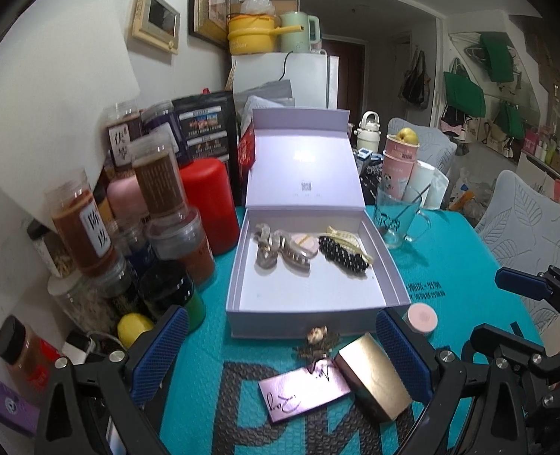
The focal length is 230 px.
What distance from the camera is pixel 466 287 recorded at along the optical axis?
307 millimetres

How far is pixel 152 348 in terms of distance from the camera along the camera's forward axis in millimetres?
68

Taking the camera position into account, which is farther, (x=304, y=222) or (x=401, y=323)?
(x=304, y=222)

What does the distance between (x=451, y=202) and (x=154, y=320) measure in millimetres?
2343

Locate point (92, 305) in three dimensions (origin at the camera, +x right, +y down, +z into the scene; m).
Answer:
(-0.262, 0.103, 0.225)

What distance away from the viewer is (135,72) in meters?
0.352

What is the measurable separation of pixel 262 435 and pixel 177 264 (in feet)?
0.735

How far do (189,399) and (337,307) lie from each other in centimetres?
22.8

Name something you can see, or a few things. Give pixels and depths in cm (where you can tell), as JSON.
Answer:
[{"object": "pink round compact", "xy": [423, 319], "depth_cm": 24.8}, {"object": "gold rectangular case", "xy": [374, 377], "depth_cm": 18.1}, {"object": "open lilac box", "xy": [244, 287], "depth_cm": 32.9}, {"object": "red canister", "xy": [206, 201], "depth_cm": 33.3}, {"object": "glass mug", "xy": [397, 220]}, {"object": "purple card", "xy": [303, 393], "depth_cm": 18.9}]

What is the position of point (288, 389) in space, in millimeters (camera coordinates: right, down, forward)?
(9, 167, 194)

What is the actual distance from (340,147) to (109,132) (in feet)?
1.470

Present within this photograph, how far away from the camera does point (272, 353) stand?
0.804ft

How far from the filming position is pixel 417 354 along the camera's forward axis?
64mm

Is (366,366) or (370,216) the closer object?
(366,366)

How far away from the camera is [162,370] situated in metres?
0.070

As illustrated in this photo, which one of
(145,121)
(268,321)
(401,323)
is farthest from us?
(145,121)

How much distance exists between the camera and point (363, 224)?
41.2cm

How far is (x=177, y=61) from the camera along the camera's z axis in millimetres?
525
